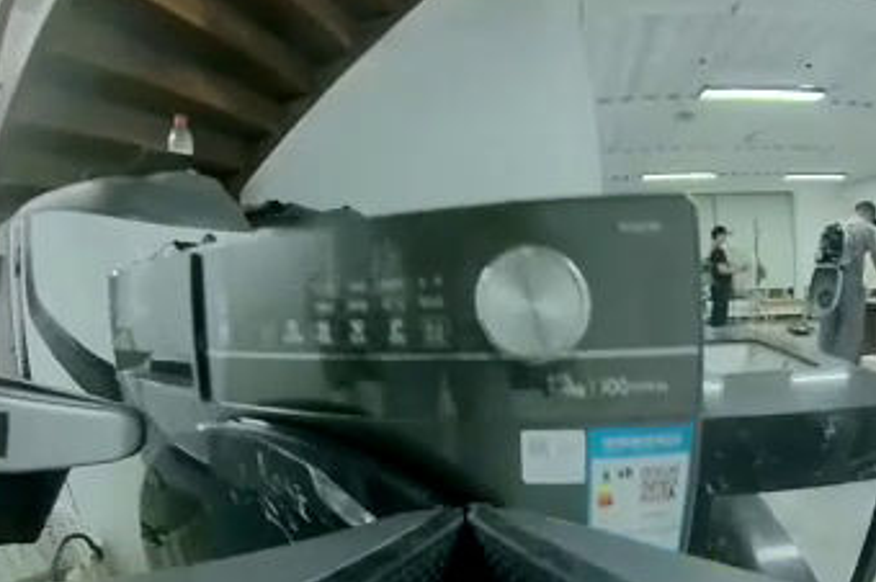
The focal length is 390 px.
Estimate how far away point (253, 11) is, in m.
1.179
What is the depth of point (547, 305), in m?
0.217
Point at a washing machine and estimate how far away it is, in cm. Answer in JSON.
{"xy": [416, 338], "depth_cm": 25.0}
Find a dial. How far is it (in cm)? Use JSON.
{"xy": [534, 297], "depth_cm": 21.8}
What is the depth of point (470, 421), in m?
0.246
